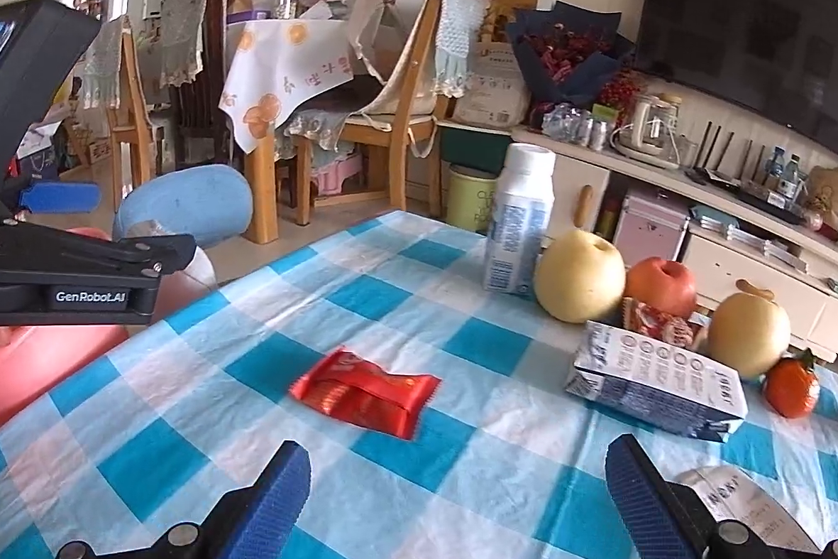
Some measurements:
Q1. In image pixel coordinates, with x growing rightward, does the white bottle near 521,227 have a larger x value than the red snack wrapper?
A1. yes

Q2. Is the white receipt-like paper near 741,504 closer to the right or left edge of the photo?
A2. right

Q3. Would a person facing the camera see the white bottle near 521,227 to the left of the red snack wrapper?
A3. yes

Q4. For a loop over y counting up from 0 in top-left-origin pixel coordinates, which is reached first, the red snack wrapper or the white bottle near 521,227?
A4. the white bottle

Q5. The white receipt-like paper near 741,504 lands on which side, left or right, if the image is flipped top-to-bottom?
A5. right

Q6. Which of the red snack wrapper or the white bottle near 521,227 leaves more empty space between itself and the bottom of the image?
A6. the white bottle

